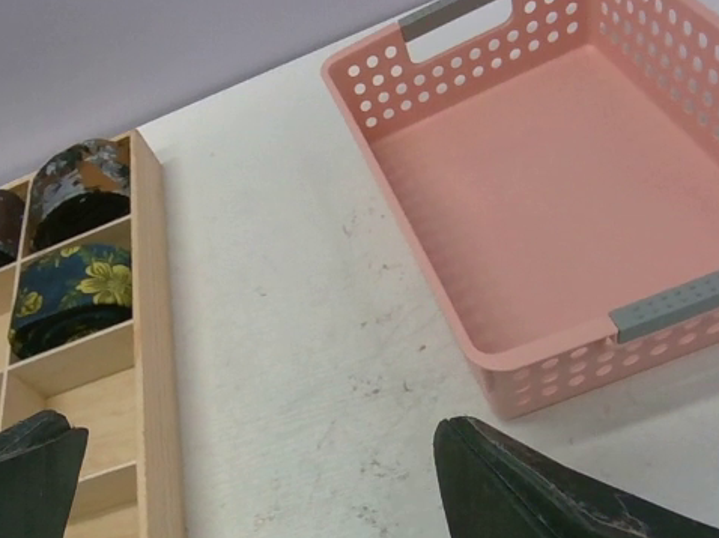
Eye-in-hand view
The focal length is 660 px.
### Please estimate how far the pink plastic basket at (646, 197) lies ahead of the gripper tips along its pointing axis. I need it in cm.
It's 25.4 centimeters.

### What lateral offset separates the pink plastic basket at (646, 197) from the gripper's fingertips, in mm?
Looks like 244 millimeters to the right.

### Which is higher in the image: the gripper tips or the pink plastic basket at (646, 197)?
In the image, the pink plastic basket at (646, 197) appears higher than the gripper tips.

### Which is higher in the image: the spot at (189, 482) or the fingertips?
The fingertips are higher in the image.

